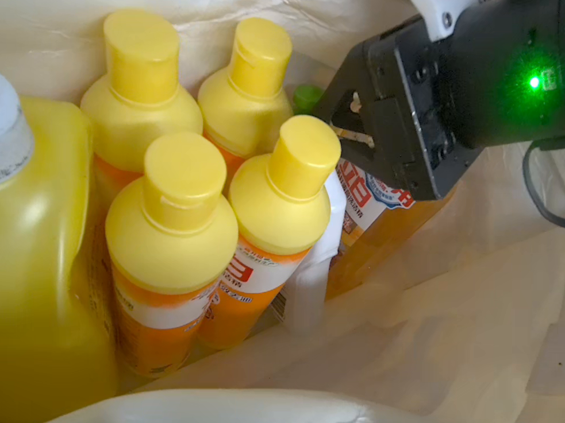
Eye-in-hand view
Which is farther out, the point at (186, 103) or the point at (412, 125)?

The point at (186, 103).

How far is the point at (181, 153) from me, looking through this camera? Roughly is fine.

15 cm.

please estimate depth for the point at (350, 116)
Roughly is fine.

21 cm.

